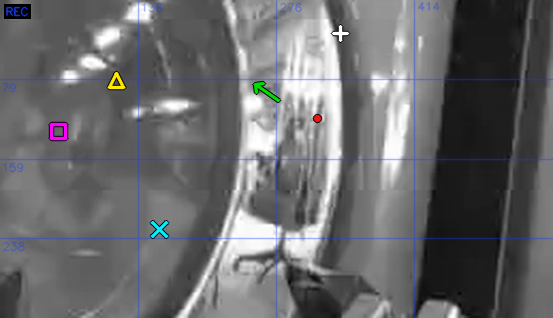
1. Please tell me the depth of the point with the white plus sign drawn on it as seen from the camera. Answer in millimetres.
513 mm.
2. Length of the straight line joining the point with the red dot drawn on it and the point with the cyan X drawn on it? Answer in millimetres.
134 mm.
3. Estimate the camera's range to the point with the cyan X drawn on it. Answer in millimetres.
501 mm.
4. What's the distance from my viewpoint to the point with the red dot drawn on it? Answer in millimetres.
499 mm.
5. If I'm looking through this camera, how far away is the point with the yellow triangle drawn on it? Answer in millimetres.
504 mm.
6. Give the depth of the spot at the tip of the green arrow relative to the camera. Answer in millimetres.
486 mm.
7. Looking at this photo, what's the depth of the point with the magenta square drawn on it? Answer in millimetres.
498 mm.
